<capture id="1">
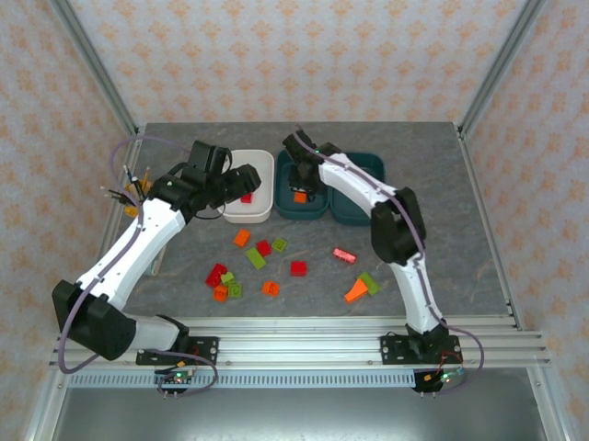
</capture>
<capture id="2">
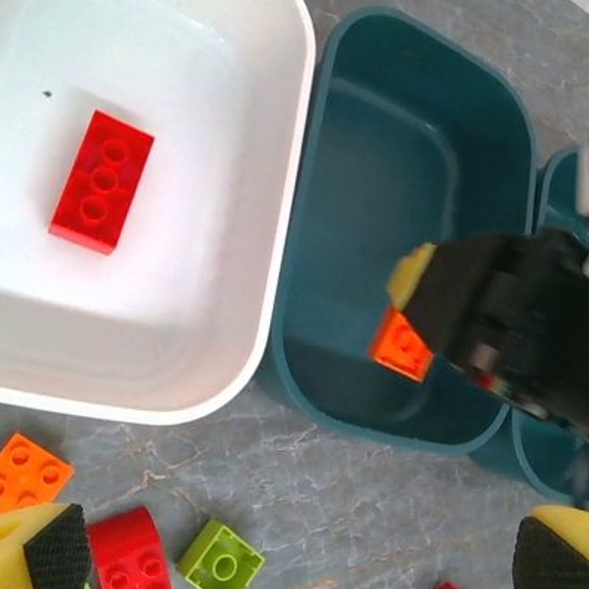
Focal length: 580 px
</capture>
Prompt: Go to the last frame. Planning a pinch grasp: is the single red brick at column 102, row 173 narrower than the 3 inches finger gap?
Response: yes

